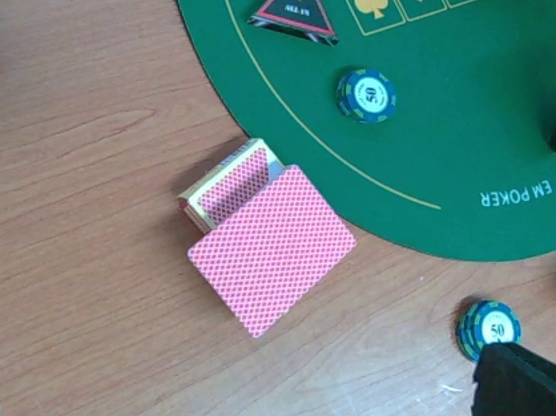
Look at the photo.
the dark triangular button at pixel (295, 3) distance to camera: 37.2 cm.
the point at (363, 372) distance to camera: 35.2 cm.
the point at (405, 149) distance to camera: 39.4 cm.
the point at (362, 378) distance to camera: 35.1 cm.
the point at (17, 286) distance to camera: 28.5 cm.
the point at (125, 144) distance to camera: 32.1 cm.
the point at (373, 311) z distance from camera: 36.3 cm.
